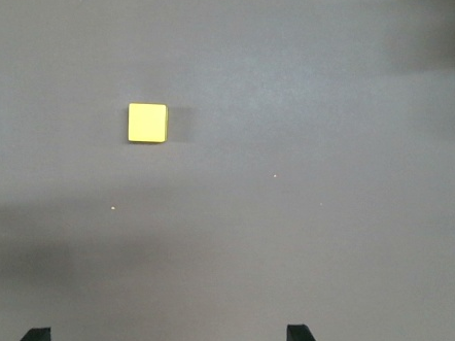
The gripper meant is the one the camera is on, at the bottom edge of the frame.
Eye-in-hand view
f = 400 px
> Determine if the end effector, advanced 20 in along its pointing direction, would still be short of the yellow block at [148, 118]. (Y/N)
N
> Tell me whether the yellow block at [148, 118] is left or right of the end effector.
left
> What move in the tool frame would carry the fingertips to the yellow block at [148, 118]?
1.9 in left, 4.3 in up, 14.9 in forward
